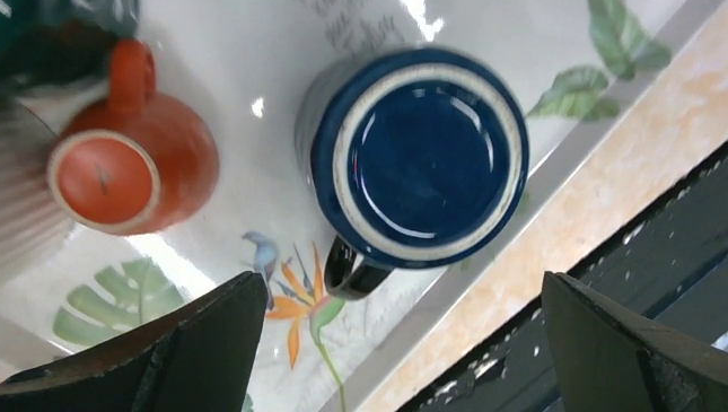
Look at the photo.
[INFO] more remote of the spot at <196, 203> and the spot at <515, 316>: spot at <515, 316>
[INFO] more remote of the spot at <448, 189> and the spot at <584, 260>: spot at <584, 260>
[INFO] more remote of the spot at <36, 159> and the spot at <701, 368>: spot at <36, 159>
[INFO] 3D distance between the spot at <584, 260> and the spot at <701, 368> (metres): 0.249
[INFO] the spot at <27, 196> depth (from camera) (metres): 0.194
